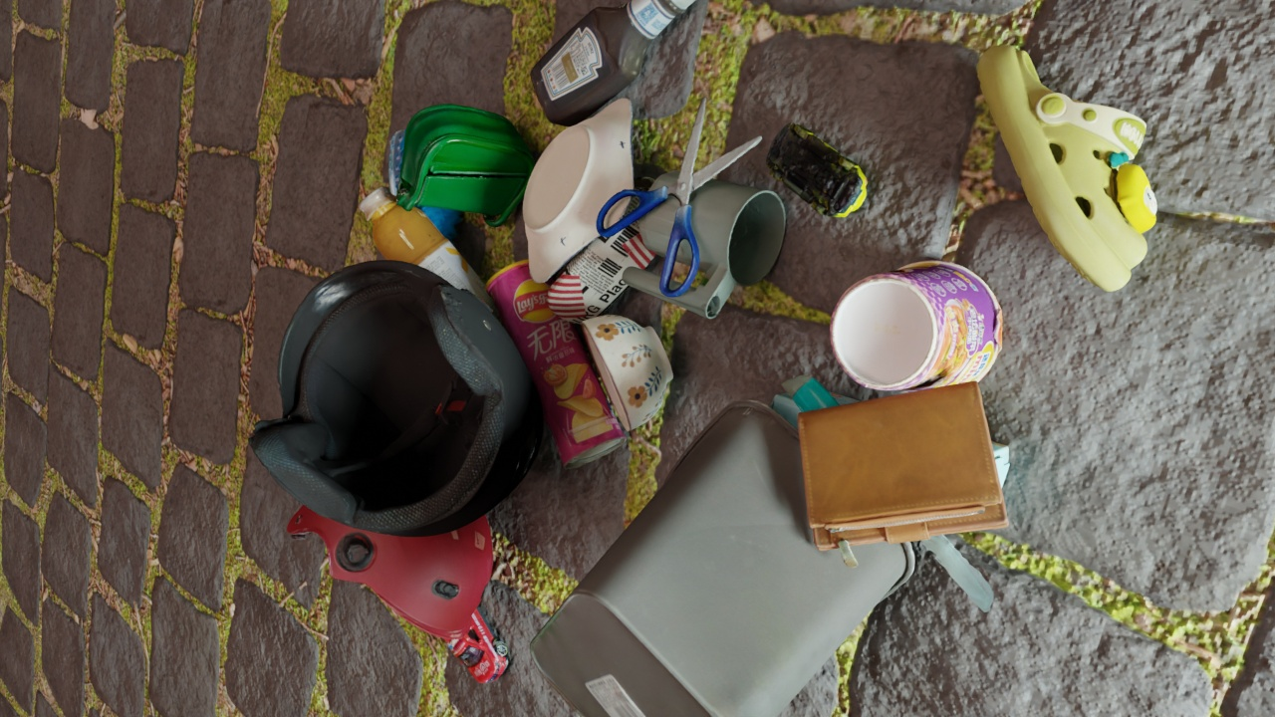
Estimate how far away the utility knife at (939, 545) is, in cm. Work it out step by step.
Edges: (774, 398), (1003, 482)
True span across the line of sight ≈ 18.0 cm
Span in pixels = √((1003 − 774)² + (482 − 398)²) = 244 px
Focal length ≈ 910 px
Distance from the camera = focal length × true span ÷ span in pixels = 910 × 18.0 ÷ 244 = 67.1 cm
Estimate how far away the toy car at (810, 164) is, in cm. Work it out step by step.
Edges: (773, 141), (862, 205)
True span across the line of sight ≈ 9.2 cm
Span in pixels = √((862 − 773)² + (205 − 141)²) = 110 px
Distance from the camera = focal length × true span ÷ span in pixels = 910 × 9.2 ÷ 110 = 76.1 cm
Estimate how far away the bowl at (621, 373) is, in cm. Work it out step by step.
Edges: (603, 315), (645, 424)
True span across the line of sight ≈ 11.1 cm
Span in pixels = √((645 − 603)² + (424 − 315)²) = 117 px
Distance from the camera = focal length × true span ÷ span in pixels = 910 × 11.1 ÷ 117 = 86.3 cm
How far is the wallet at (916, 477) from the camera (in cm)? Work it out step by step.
Edges: (803, 483), (994, 454)
True span across the line of sight ≈ 13.6 cm
Span in pixels = √((994 − 803)² + (483 − 454)²) = 193 px
Distance from the camera = focal length × true span ÷ span in pixels = 910 × 13.6 ÷ 193 = 64.1 cm
